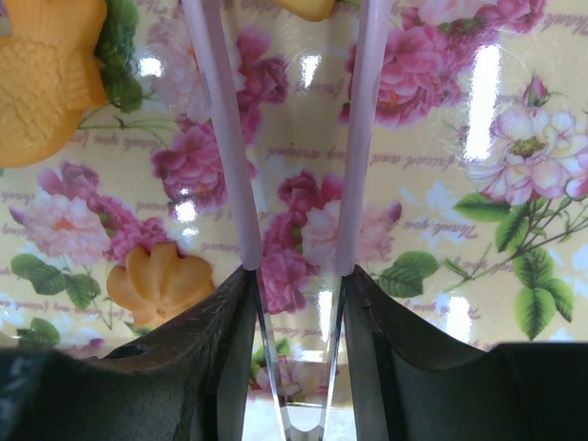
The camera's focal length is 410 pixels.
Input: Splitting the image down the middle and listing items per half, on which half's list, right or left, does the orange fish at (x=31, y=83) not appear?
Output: right
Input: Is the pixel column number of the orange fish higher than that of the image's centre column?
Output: no
